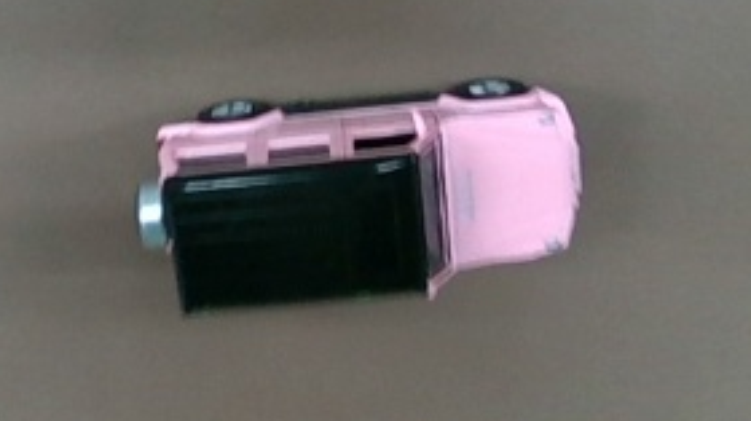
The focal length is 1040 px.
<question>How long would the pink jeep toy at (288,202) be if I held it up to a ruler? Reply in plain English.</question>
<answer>My estimate is 130 millimeters.</answer>
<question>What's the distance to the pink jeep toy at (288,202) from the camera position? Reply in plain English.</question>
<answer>Around 291 millimeters.</answer>
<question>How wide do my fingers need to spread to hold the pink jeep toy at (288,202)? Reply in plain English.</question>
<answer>60 millimeters or so.</answer>
